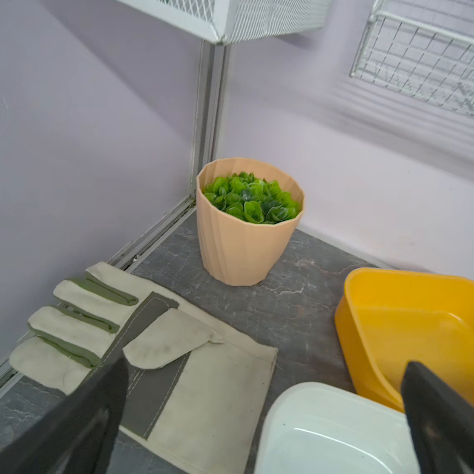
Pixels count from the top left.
[INFO] the beige-and-olive glove lateral side relative to the gripper: Left.
[INFO] approach-axis distance from the fingertips to the beige-and-olive glove: 12.7cm.
